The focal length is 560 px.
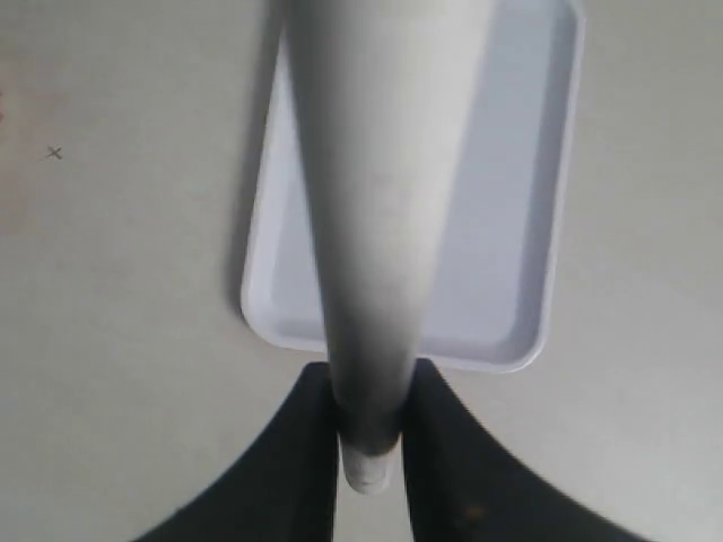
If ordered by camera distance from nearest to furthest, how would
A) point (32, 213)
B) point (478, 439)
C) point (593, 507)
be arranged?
1. point (478, 439)
2. point (32, 213)
3. point (593, 507)

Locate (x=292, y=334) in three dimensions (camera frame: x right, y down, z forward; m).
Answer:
(-0.042, 0.053, 0.345)

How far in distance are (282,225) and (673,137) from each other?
27.6 cm

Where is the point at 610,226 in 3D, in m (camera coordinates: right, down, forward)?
(0.170, -0.016, 0.379)

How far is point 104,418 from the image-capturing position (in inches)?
13.24

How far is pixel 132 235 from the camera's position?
1.122ft

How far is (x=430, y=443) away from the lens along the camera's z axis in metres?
0.084

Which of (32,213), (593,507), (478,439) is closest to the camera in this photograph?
(478,439)

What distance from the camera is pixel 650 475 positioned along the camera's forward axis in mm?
374

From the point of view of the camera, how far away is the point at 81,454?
1.097 ft

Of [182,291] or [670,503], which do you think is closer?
[182,291]

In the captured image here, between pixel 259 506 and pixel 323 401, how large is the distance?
31 mm

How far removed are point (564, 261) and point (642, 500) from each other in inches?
6.58

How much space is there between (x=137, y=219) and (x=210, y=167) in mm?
54

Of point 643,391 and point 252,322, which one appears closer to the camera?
point 252,322

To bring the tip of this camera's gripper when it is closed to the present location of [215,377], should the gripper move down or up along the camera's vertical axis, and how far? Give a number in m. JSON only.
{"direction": "down", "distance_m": 0.045}

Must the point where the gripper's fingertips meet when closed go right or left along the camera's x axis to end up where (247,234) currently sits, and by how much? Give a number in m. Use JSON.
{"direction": "left", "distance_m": 0.072}

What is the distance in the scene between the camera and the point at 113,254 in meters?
0.340

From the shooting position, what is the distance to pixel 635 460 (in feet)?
1.226

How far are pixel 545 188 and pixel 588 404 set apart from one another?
0.147 metres

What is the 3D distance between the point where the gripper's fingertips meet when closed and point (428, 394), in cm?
2.5

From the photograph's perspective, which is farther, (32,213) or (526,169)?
(526,169)

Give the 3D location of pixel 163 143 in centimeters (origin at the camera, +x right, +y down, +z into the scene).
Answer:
(-12.1, -6.6, 34.6)

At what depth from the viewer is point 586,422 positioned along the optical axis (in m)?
0.371

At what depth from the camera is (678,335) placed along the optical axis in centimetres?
38.1

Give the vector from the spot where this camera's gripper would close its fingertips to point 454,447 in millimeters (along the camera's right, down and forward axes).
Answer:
(12, -5, -38)

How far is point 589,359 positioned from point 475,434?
1.050ft
